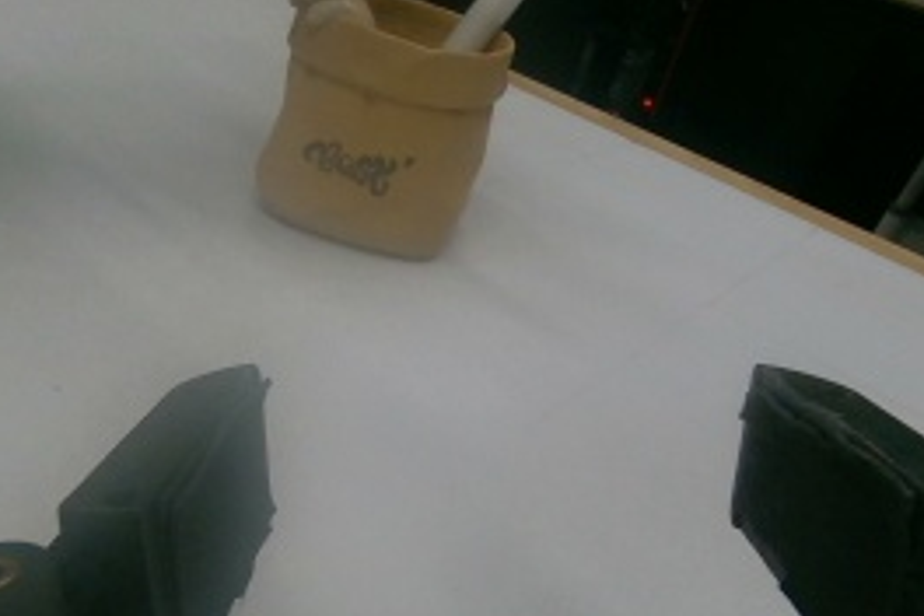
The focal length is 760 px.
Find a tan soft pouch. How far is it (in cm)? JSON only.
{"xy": [376, 152], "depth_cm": 26.1}
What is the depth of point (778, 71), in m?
1.545
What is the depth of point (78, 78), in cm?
35.6
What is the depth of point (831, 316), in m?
0.331
